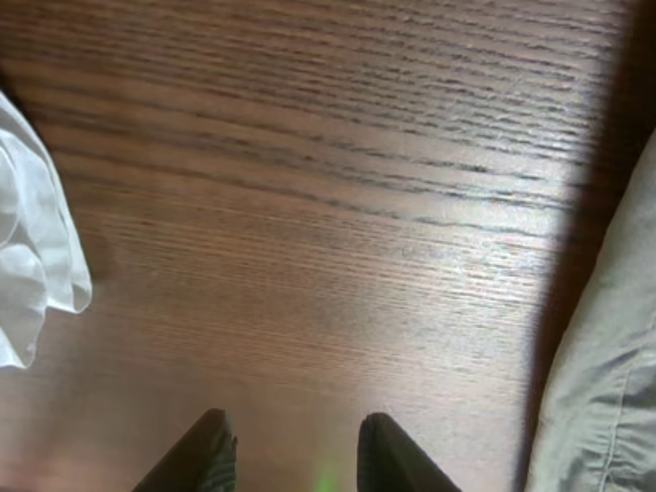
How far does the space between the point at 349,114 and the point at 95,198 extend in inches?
3.34

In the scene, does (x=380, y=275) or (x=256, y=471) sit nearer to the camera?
(x=380, y=275)

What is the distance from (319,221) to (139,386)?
0.14 metres

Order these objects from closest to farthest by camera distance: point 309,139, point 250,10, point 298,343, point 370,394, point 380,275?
point 250,10 < point 309,139 < point 380,275 < point 298,343 < point 370,394

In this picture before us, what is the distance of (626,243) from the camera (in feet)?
0.46

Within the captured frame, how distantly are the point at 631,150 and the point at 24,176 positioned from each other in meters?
0.17

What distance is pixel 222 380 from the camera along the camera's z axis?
0.746 feet

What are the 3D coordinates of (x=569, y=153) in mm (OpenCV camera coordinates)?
(62, -24, 139)

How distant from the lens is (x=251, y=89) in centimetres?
13.1

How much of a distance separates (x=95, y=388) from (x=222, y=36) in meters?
0.19

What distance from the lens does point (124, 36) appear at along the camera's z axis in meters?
0.12

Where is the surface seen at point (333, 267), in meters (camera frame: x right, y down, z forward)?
(0.002, 0.007, 0.174)

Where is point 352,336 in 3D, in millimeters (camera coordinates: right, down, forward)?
(9, 34, 199)

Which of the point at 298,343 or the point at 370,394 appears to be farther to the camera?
the point at 370,394

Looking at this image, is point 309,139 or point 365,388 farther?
point 365,388

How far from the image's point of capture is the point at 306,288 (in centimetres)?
18.2

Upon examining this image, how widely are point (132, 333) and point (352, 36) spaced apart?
0.15 m

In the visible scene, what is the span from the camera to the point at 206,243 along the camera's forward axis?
0.17m

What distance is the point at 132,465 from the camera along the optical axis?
30.3 cm

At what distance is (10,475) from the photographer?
0.33 meters

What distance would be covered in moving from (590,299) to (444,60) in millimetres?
89

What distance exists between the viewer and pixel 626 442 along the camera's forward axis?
0.708ft

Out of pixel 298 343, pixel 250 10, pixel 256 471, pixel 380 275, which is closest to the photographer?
pixel 250 10
